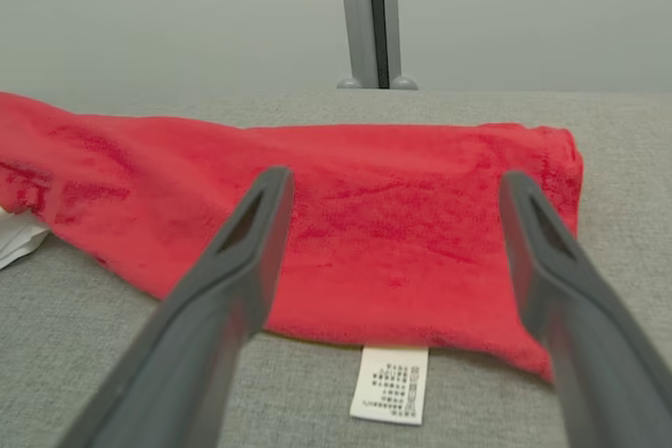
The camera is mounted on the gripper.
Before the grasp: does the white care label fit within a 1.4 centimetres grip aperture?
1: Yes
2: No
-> 2: No
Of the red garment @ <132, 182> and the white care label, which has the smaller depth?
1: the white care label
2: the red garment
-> 1: the white care label
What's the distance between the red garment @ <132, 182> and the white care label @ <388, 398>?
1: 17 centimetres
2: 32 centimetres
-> 1: 17 centimetres
